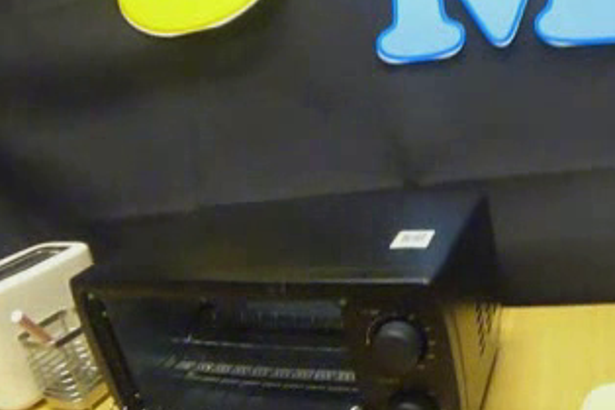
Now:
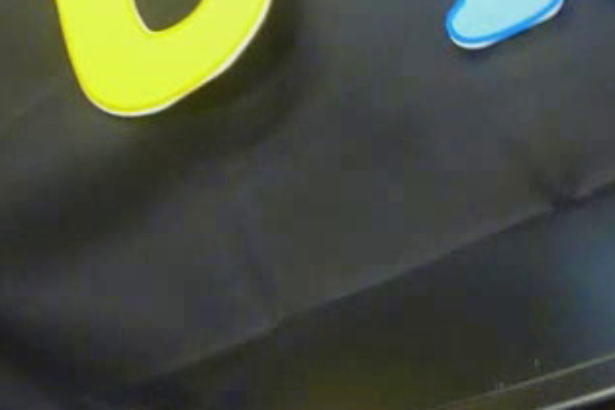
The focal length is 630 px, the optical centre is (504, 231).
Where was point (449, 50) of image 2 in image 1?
[374, 58]
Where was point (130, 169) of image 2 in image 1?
[133, 67]
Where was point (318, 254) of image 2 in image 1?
[240, 169]
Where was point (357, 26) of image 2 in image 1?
[321, 20]
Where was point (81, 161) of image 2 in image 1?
[98, 50]
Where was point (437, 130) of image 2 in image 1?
[345, 111]
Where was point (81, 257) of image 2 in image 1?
[73, 122]
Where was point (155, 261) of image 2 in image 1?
[127, 141]
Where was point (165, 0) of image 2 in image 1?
out of view
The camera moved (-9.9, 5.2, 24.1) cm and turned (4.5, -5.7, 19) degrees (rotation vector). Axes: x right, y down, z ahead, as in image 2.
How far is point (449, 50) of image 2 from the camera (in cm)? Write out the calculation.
In image 1: (374, 58)
Lens distortion: too large to triangulate
Depth ≈ 53.2 cm
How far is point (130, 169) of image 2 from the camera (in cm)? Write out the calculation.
In image 1: (133, 67)
Lens distortion: too large to triangulate
Depth ≈ 59.8 cm
